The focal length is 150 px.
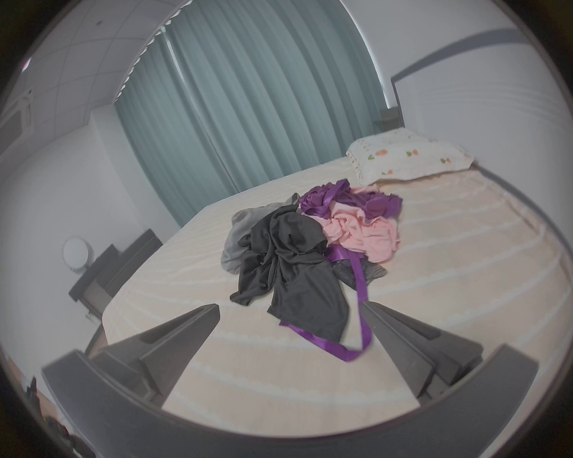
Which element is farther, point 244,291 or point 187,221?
point 187,221

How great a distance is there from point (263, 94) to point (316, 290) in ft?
5.193

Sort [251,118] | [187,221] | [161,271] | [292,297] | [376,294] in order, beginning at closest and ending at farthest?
[376,294] < [292,297] < [161,271] < [251,118] < [187,221]

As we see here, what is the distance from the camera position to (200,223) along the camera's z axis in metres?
1.114

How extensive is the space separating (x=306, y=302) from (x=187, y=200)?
2.475m

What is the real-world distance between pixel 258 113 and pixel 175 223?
2.372 m

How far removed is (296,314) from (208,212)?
1333mm

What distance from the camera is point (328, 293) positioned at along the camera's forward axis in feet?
0.820

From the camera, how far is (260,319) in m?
0.271

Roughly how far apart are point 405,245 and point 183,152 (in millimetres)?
2297

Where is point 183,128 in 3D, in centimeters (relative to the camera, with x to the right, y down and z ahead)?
(-121.4, -119.6, 142.2)

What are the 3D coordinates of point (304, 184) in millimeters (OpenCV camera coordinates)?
(102, -243, 821)

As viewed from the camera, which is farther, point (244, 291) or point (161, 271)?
point (161, 271)

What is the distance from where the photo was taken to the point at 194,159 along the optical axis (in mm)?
1657

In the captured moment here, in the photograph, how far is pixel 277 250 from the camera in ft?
1.171

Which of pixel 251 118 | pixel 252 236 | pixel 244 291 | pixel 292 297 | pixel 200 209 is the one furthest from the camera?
pixel 200 209

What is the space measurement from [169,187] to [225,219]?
77.35 inches

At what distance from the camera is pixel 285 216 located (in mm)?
342

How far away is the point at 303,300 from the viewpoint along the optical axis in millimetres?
254

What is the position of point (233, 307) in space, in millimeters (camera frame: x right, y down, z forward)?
(-120, 179, 320)

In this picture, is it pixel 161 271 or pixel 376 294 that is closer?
pixel 376 294

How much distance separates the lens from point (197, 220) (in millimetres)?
1271

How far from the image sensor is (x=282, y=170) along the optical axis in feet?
4.976
